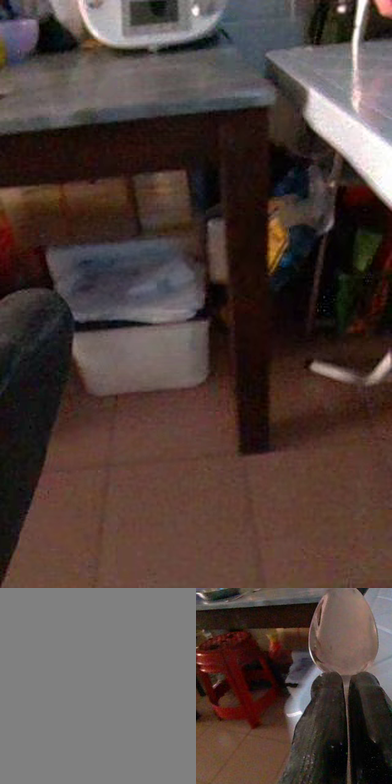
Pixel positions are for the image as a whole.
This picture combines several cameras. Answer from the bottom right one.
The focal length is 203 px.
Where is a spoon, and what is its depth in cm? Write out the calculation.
Position in the image: (343, 632)
Edge pixels: (308, 637), (371, 663)
Span in pixels = sqrt((371 - 308)^2 + (663 - 637)^2) = 68 px
Real span ≈ 4.4 cm
Distance = focal length * real span / span in pixels = 203 * 4.4 / 68 = 13.1 cm
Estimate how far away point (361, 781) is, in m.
0.07
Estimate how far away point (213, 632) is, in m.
1.19
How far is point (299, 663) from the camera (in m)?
1.17
